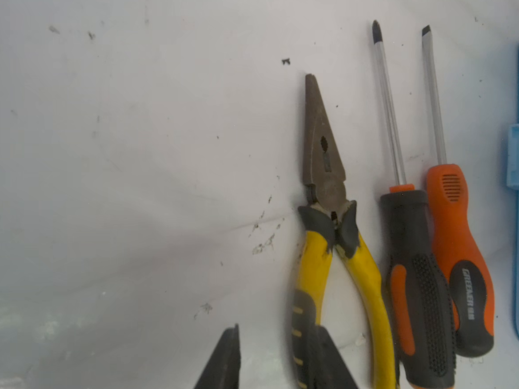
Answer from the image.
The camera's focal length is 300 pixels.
**Question:** How far does the TCP still need to travel forward to reach the level of the orange screwdriver at (462, 265)?
1. 64 mm
2. 129 mm
**Answer:** 1

**Question:** Tell me whether the orange screwdriver at (462, 265) is left or right of the end effector.
1. left
2. right
**Answer:** 2

